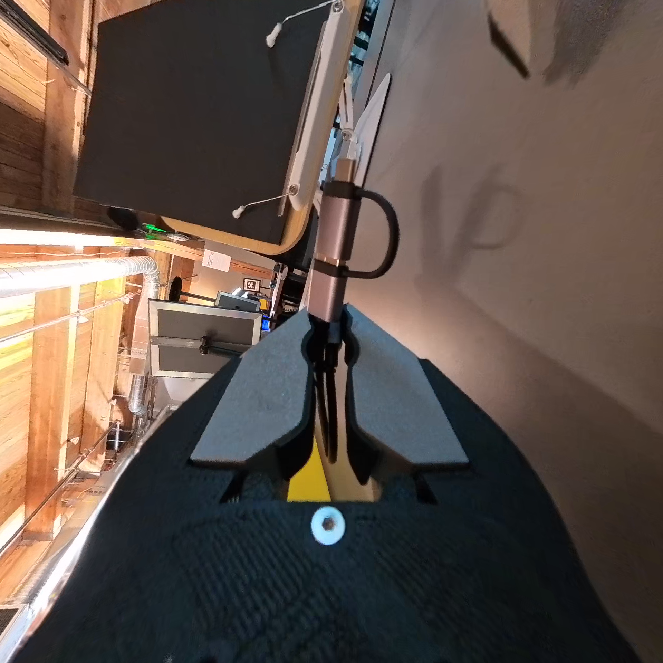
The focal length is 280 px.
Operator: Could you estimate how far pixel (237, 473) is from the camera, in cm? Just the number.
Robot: 6.2
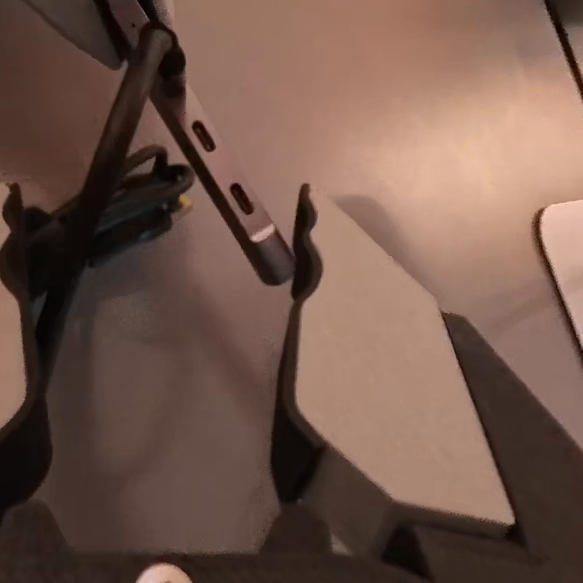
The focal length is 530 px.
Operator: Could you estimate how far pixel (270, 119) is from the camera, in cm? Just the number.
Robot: 27.0
